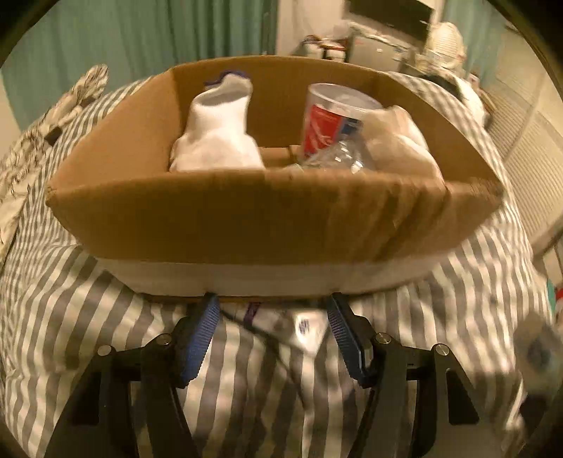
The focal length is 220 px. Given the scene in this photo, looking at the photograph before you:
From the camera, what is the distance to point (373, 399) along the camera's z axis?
5.0cm

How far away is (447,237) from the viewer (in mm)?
83

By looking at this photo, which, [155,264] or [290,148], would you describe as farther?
[290,148]

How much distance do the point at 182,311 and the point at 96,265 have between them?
69 mm

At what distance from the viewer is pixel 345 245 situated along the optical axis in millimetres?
84

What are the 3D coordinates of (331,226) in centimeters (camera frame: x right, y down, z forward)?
(2.0, -0.5, 7.5)

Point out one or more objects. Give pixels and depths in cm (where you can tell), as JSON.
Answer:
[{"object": "clear plastic bottle", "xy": [338, 159]}, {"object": "white tube", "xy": [282, 322], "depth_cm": 13.1}, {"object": "red-labelled clear cup", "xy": [327, 120]}, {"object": "cardboard box", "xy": [246, 218], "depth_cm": 7.1}]

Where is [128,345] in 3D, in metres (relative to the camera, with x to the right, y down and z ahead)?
(-0.087, 0.063, 0.097)

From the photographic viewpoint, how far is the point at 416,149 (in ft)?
0.30

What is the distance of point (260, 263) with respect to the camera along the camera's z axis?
0.315 ft

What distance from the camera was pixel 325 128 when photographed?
13.5cm

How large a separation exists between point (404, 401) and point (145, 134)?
207 mm

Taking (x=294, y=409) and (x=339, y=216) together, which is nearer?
(x=339, y=216)

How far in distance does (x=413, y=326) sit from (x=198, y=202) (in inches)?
5.59

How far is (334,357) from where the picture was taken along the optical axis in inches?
4.88

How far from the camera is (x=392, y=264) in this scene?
0.332 feet

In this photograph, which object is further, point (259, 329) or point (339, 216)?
point (259, 329)

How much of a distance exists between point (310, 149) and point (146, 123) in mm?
130
